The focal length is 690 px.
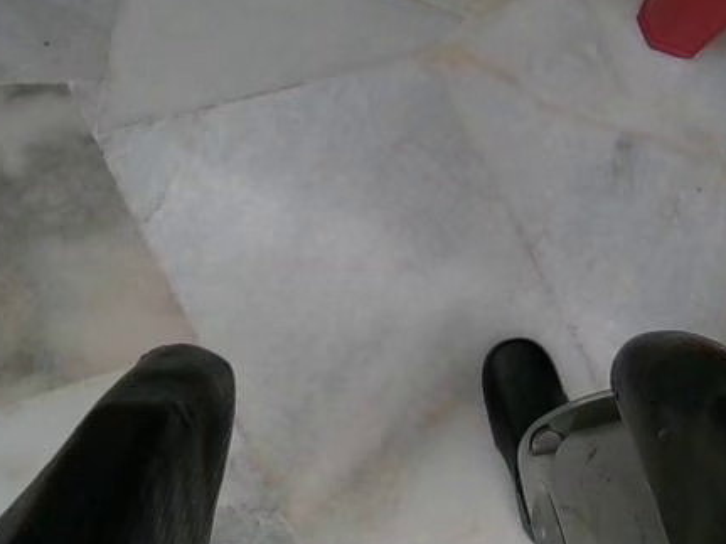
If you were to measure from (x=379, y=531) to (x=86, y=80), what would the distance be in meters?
0.519

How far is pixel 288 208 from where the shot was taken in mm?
658

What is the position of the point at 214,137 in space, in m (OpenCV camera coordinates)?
(-0.141, -0.127, 0.670)

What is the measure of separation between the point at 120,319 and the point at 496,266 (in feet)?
1.193

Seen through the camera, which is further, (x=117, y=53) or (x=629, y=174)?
(x=117, y=53)

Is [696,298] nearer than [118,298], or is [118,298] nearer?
[696,298]

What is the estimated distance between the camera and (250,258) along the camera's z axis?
0.660 m

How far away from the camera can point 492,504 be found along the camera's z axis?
620 millimetres

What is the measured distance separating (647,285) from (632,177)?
100mm

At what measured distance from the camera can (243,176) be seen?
26.17 inches

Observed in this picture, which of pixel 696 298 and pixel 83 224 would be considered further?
pixel 83 224

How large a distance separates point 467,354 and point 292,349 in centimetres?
16.5

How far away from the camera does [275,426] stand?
0.649 meters

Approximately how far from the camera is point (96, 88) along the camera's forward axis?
2.258 feet

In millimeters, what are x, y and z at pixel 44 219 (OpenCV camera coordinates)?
(-312, -50, 688)

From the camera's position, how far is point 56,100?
69.4 cm

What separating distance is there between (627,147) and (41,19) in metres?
0.578

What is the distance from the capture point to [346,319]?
647 mm

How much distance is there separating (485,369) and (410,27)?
32.6 centimetres

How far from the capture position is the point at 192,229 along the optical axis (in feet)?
2.190

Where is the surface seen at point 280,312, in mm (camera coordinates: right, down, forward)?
(-78, 39, 654)
